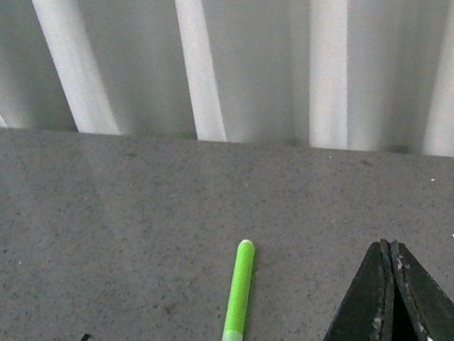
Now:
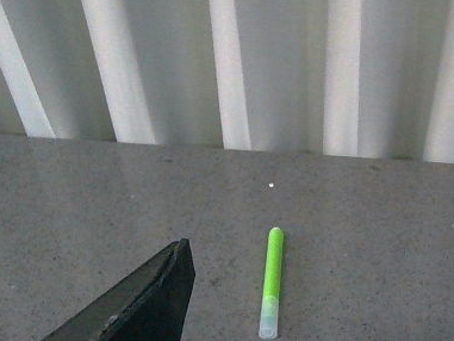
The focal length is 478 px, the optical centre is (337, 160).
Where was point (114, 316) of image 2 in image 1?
on the gripper
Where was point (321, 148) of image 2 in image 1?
[307, 138]
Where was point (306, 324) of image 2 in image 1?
out of view
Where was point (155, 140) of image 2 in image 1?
[119, 130]
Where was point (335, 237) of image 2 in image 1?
[315, 251]
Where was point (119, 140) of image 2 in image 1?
[79, 129]
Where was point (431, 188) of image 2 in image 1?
[431, 189]
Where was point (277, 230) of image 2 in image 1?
[247, 243]
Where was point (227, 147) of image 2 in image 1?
[200, 138]
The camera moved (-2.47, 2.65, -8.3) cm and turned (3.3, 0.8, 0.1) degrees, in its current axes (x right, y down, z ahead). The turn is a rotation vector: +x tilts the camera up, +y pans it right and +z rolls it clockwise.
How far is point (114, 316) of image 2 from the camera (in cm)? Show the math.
Match in image 1: it moves with the camera, so can't triangulate
Depth: about 7.4 cm
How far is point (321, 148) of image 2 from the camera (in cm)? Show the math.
Match in image 1: (307, 138)
Lens distortion: small
Corrected for the turn = (307, 138) rotated by (-3.3, -0.8, -0.1) degrees = (300, 166)
Shift in x = 300 - 321 = -21 px
Pixels from centre = 300 - 337 = -37 px
Depth = (focal length * move right - pixels from centre * move ahead) / shift = (478 * (-2.47) - (-37) * (-8.3)) / (-21) = (-1180.66 - 307.1) / (-21) = -1487.76 / (-21) = 70.8 cm
